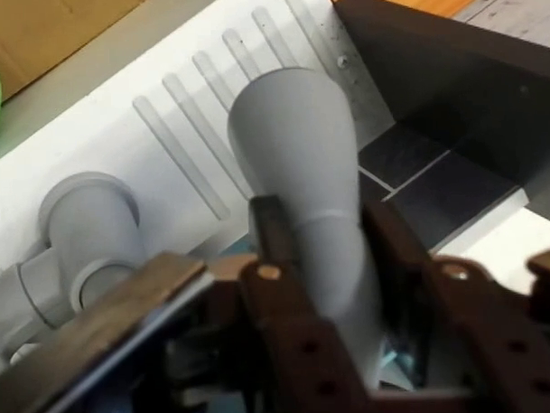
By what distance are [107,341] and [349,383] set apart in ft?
0.122

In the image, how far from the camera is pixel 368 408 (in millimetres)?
86

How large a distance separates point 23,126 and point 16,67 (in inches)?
2.75

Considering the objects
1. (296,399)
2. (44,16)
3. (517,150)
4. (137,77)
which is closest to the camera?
(296,399)

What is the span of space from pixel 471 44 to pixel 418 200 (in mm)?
88

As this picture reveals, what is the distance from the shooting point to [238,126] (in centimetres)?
18.5

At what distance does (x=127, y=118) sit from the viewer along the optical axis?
320 mm

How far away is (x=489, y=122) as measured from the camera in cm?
26.6

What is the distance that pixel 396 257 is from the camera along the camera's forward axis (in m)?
0.136

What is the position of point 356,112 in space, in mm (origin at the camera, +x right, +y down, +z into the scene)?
(43, -50, 356)

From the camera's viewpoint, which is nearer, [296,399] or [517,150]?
[296,399]

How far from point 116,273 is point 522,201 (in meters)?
0.170

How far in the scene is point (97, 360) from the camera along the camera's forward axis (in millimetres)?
98

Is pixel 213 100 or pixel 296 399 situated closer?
pixel 296 399

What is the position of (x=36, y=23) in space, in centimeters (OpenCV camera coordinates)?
(-14.0, -10.7, 37.3)

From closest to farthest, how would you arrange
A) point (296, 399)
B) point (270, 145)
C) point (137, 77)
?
1. point (296, 399)
2. point (270, 145)
3. point (137, 77)

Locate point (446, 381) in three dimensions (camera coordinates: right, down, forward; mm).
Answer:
(26, 26, 104)

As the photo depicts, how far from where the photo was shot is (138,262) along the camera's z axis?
0.905 ft

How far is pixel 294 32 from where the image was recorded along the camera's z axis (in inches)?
12.94

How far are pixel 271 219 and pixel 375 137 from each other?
8.90 inches

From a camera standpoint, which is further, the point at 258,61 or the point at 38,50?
the point at 38,50

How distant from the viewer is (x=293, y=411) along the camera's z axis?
0.277ft

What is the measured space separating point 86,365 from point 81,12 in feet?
1.072
